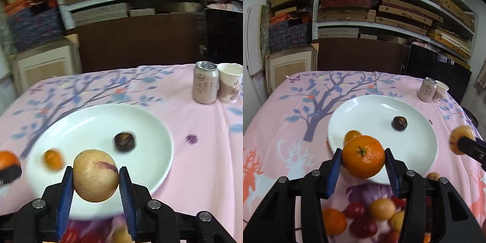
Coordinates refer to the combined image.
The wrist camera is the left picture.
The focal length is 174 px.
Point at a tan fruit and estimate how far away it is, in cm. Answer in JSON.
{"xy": [95, 179], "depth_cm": 11.2}
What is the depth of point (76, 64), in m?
1.162
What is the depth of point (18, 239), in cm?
5.3
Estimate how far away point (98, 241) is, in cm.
18.0
